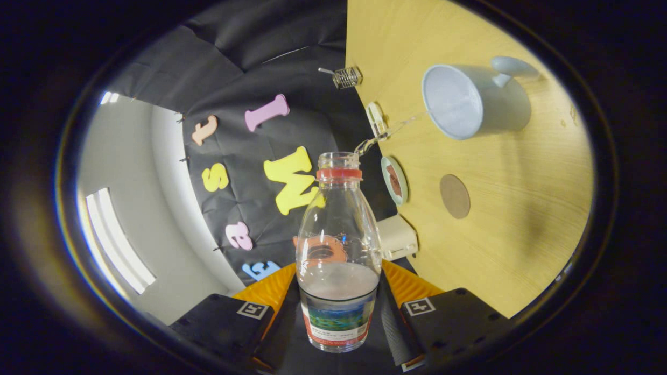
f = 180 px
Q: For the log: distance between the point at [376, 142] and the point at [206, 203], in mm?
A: From the point at [376, 142] to the point at [206, 203] it is 1275 millimetres.
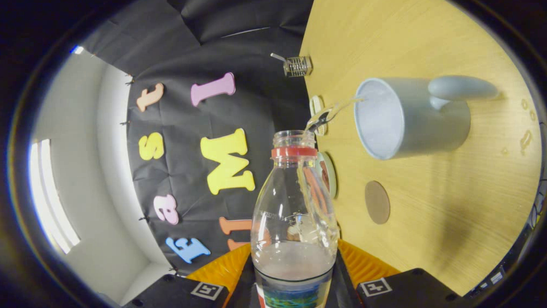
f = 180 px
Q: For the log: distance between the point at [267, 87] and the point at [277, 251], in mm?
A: From the point at [267, 87] to the point at [277, 251] it is 921 millimetres.
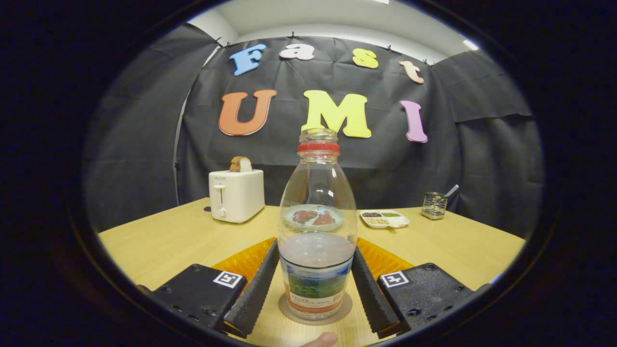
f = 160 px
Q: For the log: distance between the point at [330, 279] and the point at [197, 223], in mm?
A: From the point at [330, 279] to the point at [197, 223] it is 388 millimetres.
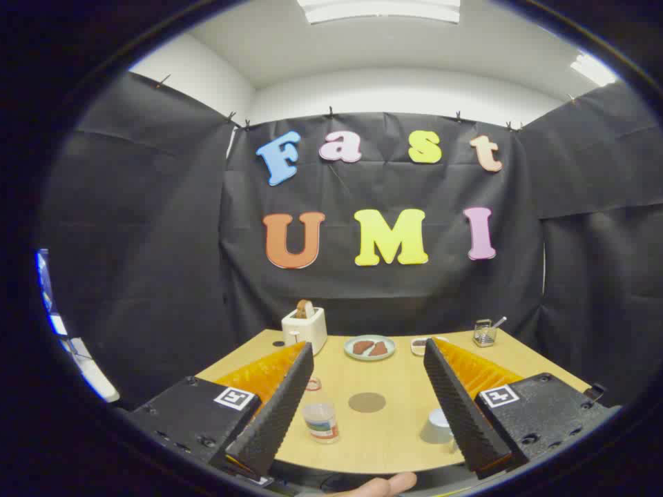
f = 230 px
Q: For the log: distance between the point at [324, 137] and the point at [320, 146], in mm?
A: From the point at [324, 137] to the point at [320, 146] it is 78 millimetres.
